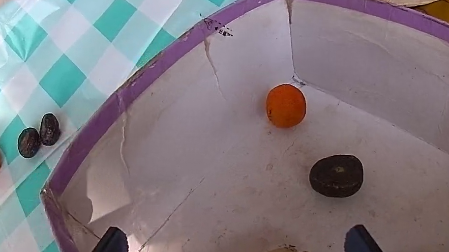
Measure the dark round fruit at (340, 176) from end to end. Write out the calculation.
Physical size ≈ 4.1 cm
Endpoints: (309, 176), (363, 176)
Apparent size = 363 − 309 = 54 px
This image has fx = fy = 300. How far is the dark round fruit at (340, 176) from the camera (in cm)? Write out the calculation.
Depth = focal length × physical size ÷ apparent size = 300 × 4.1 ÷ 54 = 22.8 cm
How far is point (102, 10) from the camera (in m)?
0.367
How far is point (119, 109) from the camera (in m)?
0.174
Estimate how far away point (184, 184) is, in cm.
24.8
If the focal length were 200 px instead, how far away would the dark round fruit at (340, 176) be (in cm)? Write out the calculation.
Depth = focal length × physical size ÷ apparent size = 200 × 4.1 ÷ 54 = 15.2 cm
